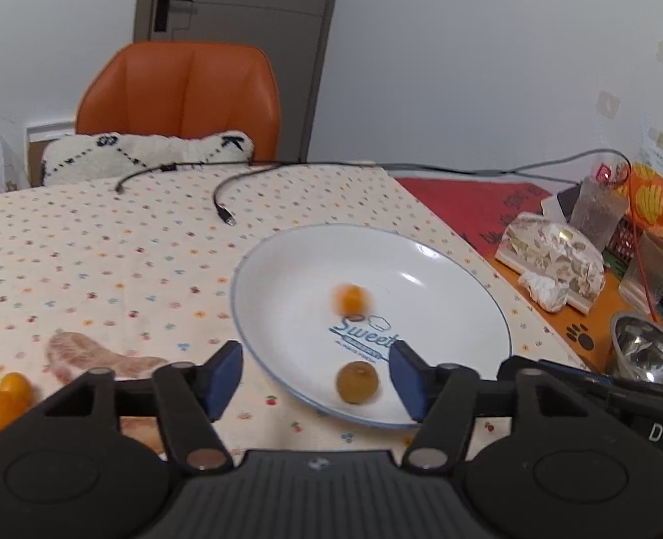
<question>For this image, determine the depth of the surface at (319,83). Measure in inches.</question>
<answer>Its depth is about 65.4 inches.</answer>
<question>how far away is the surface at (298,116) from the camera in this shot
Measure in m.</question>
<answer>I'd say 1.734 meters.</answer>
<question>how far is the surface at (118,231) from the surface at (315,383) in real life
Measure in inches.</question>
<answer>9.9 inches</answer>
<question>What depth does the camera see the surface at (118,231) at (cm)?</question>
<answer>About 33.5 centimeters from the camera.</answer>
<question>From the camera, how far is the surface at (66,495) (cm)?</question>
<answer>4.1 centimeters or so.</answer>
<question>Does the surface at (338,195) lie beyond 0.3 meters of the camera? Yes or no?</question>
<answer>Yes.</answer>
